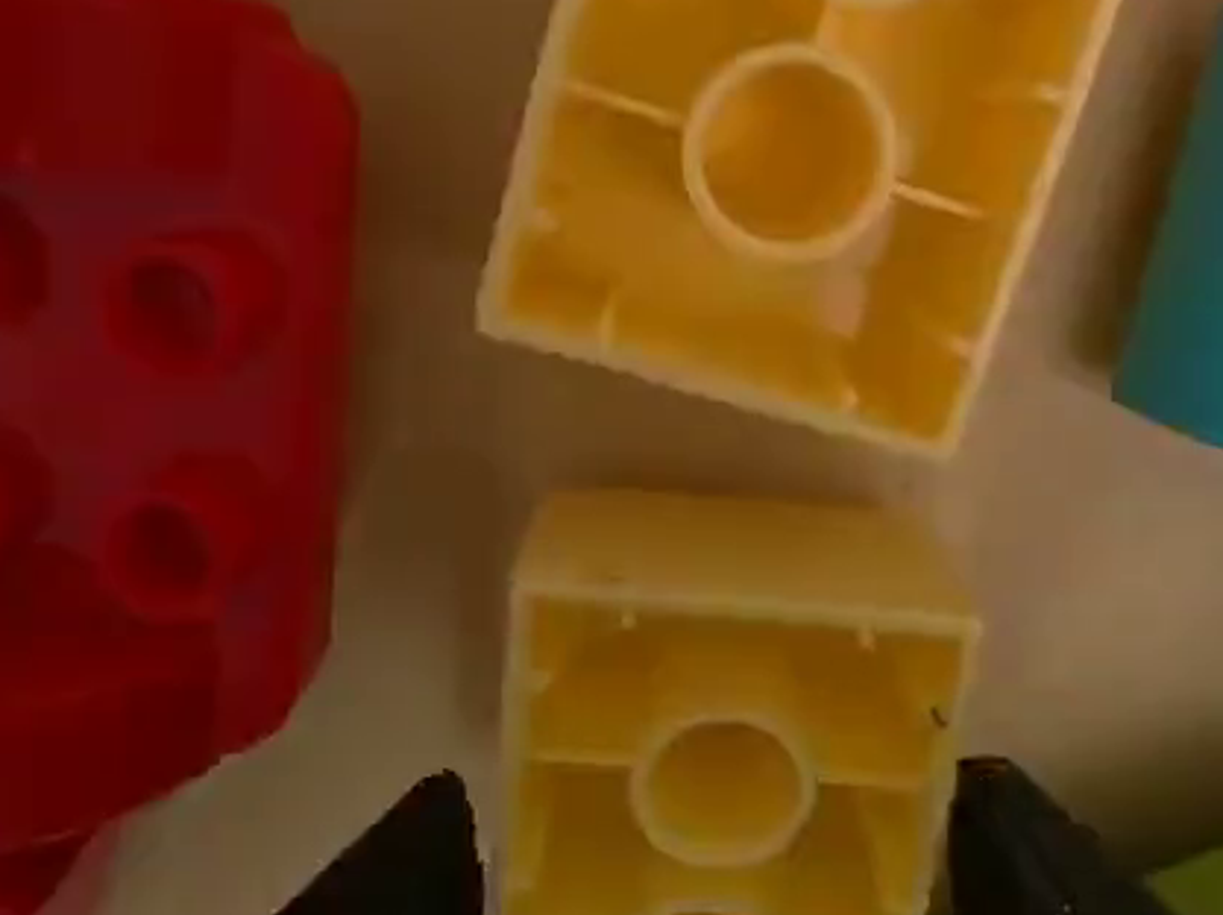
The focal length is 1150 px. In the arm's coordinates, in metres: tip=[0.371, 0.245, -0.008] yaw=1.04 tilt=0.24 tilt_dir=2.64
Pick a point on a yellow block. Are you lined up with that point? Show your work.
Yellow block: at (731, 579)
Going straight down, the gripper lands at: (720, 828)
Offset right in the picture: about 0.001 m
Offset up in the picture: about 0.025 m
Picture right, in the arm's axes = (cos(yaw), sin(yaw)) = (cos(1.04), sin(1.04)) = (0.506, 0.862)
Picture up, in the arm's axes = (-sin(yaw), cos(yaw)) = (-0.862, 0.506)
Move = offset right * picture right + offset up * picture up = 0.001 * (0.506, 0.862) + 0.025 * (-0.862, 0.506) = (-0.021, 0.014) m
Target = tip + move = (0.371, 0.245) + (-0.021, 0.014) = (0.350, 0.259) m
Length of the move = sqrt((-0.021)^2 + 0.014^2) = 0.025 m
Lined up (within 0.02 m)? 0.025 >= 0.02, so no
